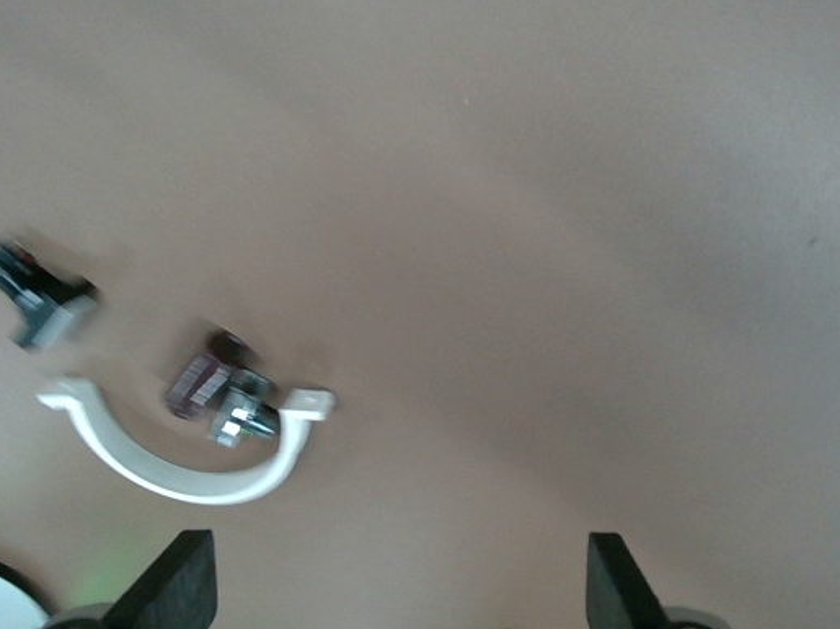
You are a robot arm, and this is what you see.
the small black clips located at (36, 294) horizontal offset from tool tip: 242 millimetres left.
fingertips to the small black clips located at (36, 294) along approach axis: 233 millimetres.
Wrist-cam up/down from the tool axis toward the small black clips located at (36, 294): Up.
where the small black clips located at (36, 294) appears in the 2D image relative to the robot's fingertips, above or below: Above.
